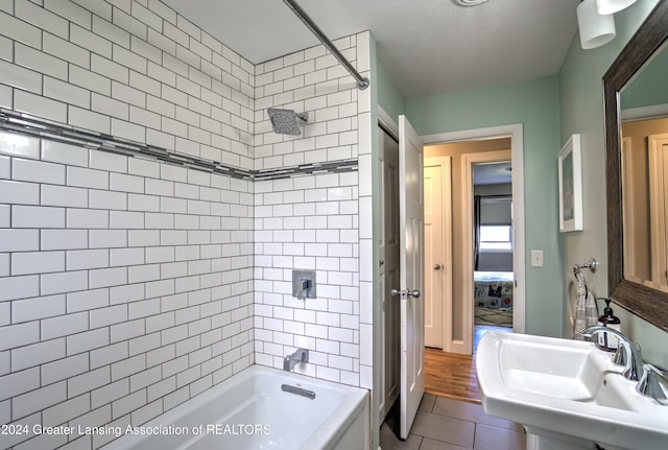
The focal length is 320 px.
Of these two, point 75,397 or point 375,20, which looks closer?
point 75,397

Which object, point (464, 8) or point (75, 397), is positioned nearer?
point (75, 397)

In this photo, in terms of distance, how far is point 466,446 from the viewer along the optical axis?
6.54ft

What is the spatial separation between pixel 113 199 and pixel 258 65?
1.30 m

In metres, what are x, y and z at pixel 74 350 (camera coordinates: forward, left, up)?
(1.19, 0.96, -0.46)

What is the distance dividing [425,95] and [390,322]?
182cm

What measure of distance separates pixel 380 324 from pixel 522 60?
6.24 ft

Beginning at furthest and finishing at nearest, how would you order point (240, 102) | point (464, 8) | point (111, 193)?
point (240, 102) > point (464, 8) > point (111, 193)

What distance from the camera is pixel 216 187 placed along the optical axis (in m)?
1.81

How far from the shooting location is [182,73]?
1625mm

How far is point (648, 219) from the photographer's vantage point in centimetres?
103

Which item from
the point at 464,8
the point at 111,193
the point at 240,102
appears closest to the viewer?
the point at 111,193

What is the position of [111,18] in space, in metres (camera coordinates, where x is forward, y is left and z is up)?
(1.31, 0.91, 0.84)

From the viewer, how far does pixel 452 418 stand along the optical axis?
2.29 meters

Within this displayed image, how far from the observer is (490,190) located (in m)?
6.47

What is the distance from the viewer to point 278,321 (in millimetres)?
2004

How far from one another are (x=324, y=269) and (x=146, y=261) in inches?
35.2

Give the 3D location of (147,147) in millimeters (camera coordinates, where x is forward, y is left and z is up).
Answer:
(1451, 840, 348)

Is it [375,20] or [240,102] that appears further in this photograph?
[240,102]

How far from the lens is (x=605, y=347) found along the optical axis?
4.15ft

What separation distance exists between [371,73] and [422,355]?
2.05 m

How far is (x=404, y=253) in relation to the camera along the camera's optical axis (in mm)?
1949

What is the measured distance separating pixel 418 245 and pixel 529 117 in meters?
1.21
